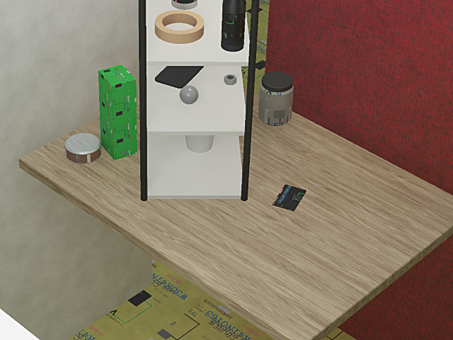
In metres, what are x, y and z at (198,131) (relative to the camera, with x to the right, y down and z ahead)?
(-0.061, -0.084, 2.457)

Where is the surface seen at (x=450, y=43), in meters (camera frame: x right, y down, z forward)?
(0.555, -0.313, 2.796)

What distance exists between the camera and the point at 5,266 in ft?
10.254

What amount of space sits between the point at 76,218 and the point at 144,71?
101.5 cm

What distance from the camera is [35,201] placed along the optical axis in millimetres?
3099

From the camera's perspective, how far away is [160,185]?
258.7cm

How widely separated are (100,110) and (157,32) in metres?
0.322

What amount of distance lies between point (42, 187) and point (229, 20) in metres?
0.978

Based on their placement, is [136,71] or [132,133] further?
[136,71]

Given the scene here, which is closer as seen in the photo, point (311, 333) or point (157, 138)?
point (311, 333)

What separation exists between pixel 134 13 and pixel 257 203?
0.780 metres

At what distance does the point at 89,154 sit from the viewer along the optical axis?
2644 mm

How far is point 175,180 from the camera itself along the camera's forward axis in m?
2.604

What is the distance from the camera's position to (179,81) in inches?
102.38

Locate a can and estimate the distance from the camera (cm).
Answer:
(83, 148), 265.0 cm

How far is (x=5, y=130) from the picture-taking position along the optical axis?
289.2cm

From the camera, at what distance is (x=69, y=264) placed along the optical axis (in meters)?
3.340

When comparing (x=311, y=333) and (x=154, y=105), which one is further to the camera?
(x=154, y=105)

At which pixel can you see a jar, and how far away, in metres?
(275, 98), 2.761 metres
